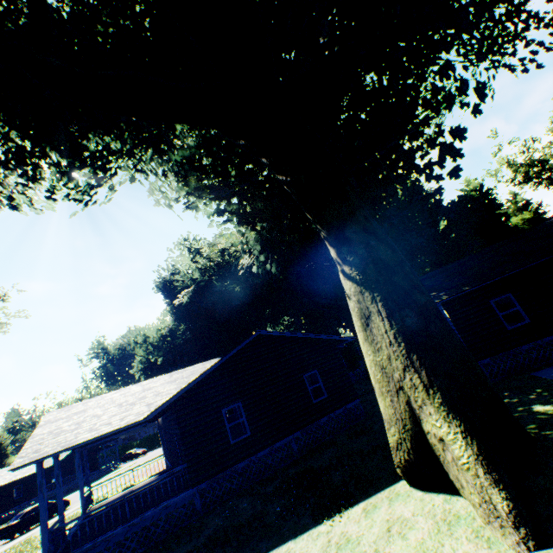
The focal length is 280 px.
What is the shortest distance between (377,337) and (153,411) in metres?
10.0

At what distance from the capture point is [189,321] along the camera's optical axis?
28516 millimetres

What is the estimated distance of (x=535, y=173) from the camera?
47.7 m

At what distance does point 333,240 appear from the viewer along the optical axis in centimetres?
949

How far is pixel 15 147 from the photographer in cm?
1234

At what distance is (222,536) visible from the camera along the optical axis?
30.1 ft

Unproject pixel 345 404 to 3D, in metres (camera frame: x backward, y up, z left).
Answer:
(-16.36, -7.59, -4.06)

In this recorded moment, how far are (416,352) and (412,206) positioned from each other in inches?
759

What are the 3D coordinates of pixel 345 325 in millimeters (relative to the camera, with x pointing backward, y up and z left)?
(-38031, -6715, -9448)

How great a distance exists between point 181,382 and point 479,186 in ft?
206

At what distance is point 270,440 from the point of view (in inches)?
547

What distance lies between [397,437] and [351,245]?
5755mm

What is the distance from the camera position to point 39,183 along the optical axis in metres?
13.8

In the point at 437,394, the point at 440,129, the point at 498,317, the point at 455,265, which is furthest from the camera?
the point at 455,265

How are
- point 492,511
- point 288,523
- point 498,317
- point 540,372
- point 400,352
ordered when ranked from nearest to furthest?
point 492,511 < point 400,352 < point 288,523 < point 540,372 < point 498,317

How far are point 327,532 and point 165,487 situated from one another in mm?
11150

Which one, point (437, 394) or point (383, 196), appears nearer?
point (437, 394)

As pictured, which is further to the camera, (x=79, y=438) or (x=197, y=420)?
(x=197, y=420)

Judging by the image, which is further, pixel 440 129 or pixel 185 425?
pixel 440 129

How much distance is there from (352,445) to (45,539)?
12.1 m

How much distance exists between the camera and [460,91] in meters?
16.4

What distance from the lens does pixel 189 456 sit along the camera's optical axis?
1231 cm

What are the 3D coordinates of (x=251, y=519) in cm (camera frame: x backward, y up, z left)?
(-951, -836, 88)
